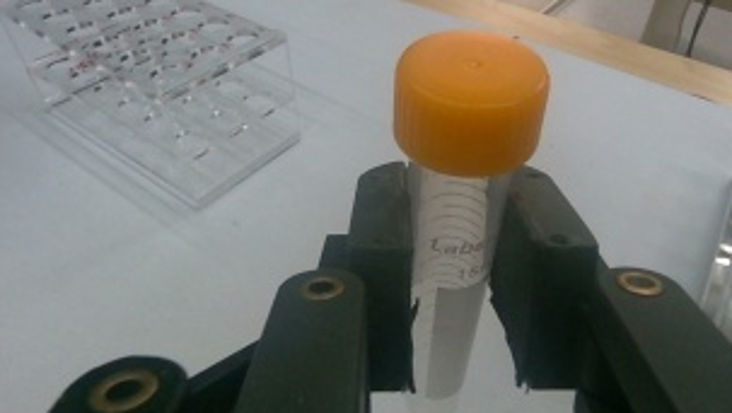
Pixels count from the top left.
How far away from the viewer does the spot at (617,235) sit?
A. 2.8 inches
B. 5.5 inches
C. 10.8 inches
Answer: C
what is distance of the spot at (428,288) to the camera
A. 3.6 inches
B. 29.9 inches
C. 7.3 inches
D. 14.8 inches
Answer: A
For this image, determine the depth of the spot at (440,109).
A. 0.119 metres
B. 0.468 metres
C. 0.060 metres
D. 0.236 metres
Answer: C
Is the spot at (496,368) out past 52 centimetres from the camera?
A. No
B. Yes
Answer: A
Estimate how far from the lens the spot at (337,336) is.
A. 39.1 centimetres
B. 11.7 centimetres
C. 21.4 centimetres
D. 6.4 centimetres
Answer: D
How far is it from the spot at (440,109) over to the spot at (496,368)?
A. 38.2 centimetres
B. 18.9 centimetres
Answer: B
